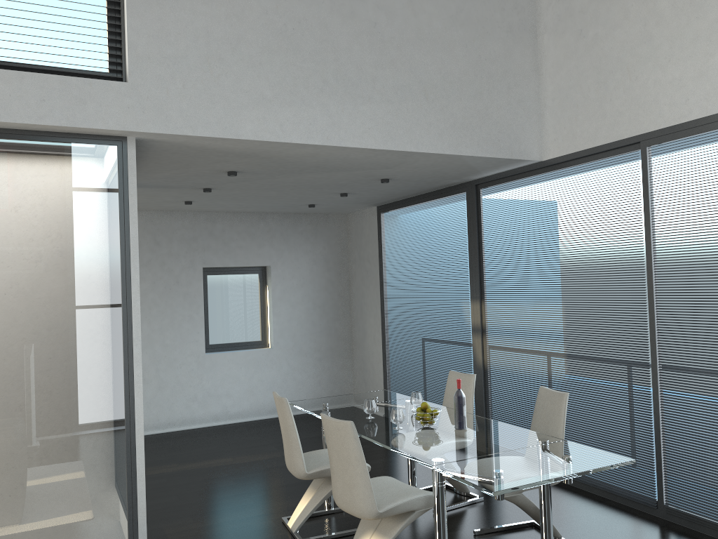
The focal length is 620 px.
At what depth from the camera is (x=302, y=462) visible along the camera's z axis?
4171 mm

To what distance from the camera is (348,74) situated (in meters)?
4.50

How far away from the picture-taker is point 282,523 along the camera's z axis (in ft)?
14.8

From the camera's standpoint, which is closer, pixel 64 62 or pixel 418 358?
pixel 64 62

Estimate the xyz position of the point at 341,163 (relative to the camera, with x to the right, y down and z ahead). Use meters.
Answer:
(-0.14, -0.87, 5.07)

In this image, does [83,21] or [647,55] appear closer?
[83,21]

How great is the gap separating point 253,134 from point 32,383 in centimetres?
205

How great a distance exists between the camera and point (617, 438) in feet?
15.3

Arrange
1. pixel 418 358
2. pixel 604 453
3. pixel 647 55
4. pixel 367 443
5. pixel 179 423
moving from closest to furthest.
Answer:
pixel 604 453, pixel 647 55, pixel 367 443, pixel 418 358, pixel 179 423

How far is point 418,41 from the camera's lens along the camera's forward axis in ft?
15.7

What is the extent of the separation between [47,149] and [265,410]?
16.9 feet

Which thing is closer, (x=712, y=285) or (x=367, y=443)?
(x=712, y=285)

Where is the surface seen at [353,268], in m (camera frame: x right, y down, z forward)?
(-0.08, -0.01, 8.65)

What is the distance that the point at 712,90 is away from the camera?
3944mm

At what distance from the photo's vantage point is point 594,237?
4857mm

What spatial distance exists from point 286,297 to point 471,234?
10.1ft

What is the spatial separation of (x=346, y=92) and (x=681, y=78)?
227 cm

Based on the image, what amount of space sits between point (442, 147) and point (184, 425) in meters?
4.92

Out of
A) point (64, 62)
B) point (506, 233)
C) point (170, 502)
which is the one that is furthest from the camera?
point (506, 233)

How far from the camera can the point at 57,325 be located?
3.73 meters

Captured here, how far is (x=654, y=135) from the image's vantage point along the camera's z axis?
4.33m

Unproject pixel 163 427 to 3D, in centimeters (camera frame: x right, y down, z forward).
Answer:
(-238, 192, 757)

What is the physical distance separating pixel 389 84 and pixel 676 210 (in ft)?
7.23
